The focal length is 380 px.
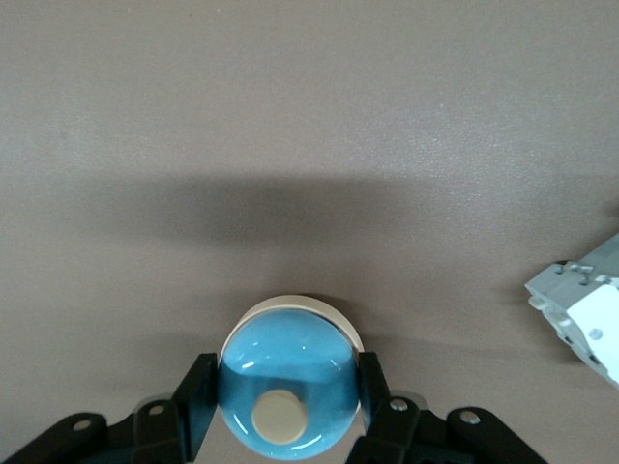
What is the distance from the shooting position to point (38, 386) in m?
0.20

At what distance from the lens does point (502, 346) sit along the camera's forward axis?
0.16 metres

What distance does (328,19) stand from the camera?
15.5 centimetres

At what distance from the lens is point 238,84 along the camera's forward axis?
163 millimetres

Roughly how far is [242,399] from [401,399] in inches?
2.28

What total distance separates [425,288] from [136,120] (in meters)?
0.15

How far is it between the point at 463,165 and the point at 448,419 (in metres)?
0.10

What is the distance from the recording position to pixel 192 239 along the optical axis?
6.90 inches

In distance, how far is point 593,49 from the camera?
0.14m

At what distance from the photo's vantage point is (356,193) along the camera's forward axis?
0.533 feet

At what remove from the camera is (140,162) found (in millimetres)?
174

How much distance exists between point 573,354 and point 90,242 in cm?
22.7

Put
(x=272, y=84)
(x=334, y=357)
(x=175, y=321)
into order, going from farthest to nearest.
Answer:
(x=175, y=321) > (x=272, y=84) > (x=334, y=357)

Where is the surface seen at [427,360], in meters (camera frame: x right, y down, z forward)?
(0.052, 0.057, 0.168)

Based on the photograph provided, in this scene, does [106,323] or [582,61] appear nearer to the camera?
[582,61]

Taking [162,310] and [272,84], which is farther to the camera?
[162,310]

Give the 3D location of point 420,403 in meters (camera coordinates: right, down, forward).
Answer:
(0.050, 0.078, 0.171)
